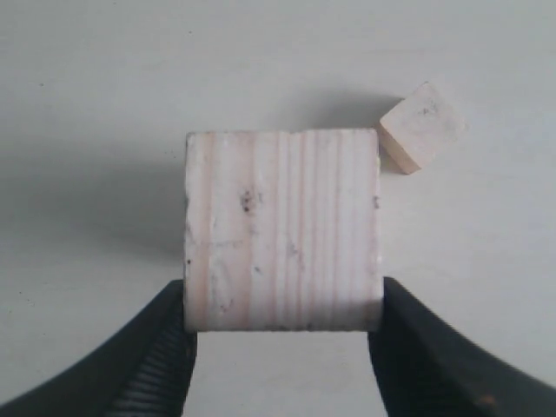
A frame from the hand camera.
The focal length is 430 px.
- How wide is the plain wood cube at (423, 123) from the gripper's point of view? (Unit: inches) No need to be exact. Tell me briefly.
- Side to side, the width of the plain wood cube at (423, 123) is about 2 in.
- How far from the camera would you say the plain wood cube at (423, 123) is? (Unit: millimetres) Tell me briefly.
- Along the camera's viewing axis, the plain wood cube at (423, 123) is 257 mm out.
